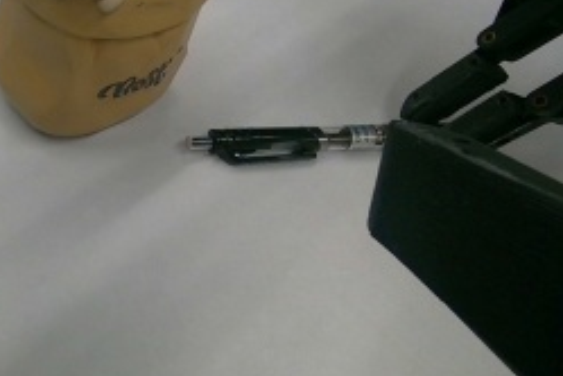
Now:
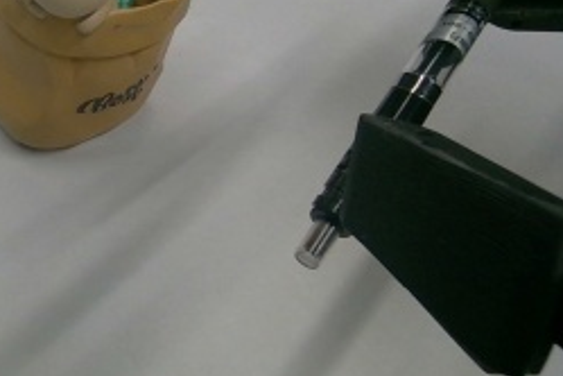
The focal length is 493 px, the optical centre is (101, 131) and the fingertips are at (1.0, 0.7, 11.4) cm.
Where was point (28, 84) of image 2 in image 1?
[46, 68]
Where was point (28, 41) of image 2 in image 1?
[46, 22]
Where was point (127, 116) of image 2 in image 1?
[151, 101]
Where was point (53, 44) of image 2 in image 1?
[72, 23]
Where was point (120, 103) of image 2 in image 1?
[143, 87]
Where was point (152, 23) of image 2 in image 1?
[176, 2]
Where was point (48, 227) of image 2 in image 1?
[67, 218]
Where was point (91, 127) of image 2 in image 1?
[113, 114]
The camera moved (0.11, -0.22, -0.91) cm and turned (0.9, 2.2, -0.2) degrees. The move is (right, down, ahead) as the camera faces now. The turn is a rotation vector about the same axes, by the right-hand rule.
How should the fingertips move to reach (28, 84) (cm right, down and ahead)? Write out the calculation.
Same point in image 1: (46, 68)
Lens distortion: small
Without the rotation = (46, 68) rotated by (-0.9, -2.2, 0.2) degrees = (27, 75)
Shift in y = 75 - 84 = -9 px, too small to triangulate
Estimated depth ≈ 18.5 cm
Right of the camera = (x - centre x) * depth / focal length = (28 - 101) * 18.5 / 493 = -2.7 cm
Down from the camera = (y - centre y) * depth / focal length = (84 - 131) * 18.5 / 493 = -1.8 cm
From the fingertips = (right, down, depth) - fingertips = (-2.7, -1.8, 18.5) - (1.0, 0.7, 11.4) = (-3.7, -2.5, 7.1) cm
If I closed now, would that point be between the fingertips? no
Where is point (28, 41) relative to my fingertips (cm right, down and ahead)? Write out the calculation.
Same point in image 1: (46, 22)
Lens distortion: small
Without the rotation = (46, 22) rotated by (-0.9, -2.2, 0.2) degrees = (27, 29)
Shift in y = 29 - 41 = -12 px
Pixels from centre = 29 - 131 = -102 px
Depth = (focal length * move down - pixels from centre * move ahead) / shift = (493 * (-0.22) - (-102) * (-0.91)) / (-12) = (-108.46 - 92.82) / (-12) = -201.28 / (-12) = 16.8 cm
Right of the camera = (x - centre x) * depth / focal length = (28 - 101) * 16.8 / 493 = -2.5 cm
Down from the camera = (y - centre y) * depth / focal length = (41 - 131) * 16.8 / 493 = -3.1 cm
From the fingertips = (right, down, depth) - fingertips = (-2.5, -3.1, 16.8) - (1.0, 0.7, 11.4) = (-3.5, -3.8, 5.4) cm
If I closed now, would that point be between the fingertips? no
